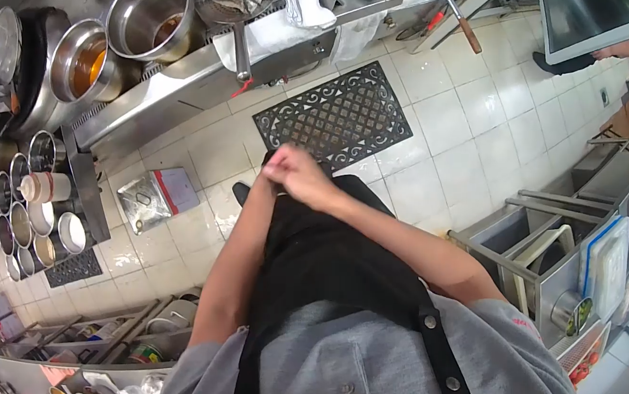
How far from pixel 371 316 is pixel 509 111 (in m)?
1.841

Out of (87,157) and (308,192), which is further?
(87,157)

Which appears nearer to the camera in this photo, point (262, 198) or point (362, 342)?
point (362, 342)

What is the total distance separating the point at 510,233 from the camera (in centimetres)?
134.0

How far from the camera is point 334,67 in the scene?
1419mm

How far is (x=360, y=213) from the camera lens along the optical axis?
0.457 m

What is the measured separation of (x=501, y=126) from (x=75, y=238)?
214.1 cm

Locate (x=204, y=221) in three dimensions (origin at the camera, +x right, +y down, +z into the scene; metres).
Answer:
(-0.613, 0.146, 1.560)

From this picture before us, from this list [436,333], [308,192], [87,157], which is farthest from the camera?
[87,157]

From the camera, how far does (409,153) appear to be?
152.9 centimetres

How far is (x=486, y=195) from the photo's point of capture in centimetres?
156.9

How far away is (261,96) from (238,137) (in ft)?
0.819

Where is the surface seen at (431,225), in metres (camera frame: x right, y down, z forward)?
(0.667, 0.169, 1.572)

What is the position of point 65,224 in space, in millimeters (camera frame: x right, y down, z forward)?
(-728, 101, 627)

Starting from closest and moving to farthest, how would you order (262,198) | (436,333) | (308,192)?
(436,333)
(308,192)
(262,198)

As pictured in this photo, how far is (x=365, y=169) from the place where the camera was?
1518 mm

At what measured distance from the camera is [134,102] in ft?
2.253

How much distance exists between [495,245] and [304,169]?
142.2 cm

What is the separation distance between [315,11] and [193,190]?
3.812ft

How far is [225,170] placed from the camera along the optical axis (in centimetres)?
150.5

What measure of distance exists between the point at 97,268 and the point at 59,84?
1.617 meters

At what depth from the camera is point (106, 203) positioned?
5.001ft
